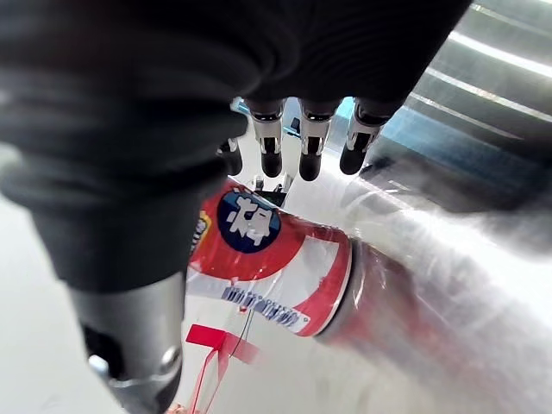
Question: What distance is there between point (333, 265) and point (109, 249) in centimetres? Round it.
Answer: roughly 11 centimetres

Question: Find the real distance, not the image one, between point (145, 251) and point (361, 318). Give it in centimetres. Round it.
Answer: roughly 14 centimetres

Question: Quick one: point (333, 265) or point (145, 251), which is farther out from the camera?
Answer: point (333, 265)

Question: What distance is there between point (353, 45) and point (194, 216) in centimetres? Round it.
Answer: roughly 6 centimetres

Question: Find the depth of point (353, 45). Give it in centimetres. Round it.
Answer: roughly 7 centimetres

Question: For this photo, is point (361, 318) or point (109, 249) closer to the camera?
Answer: point (109, 249)

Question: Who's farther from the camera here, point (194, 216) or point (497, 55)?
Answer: point (497, 55)

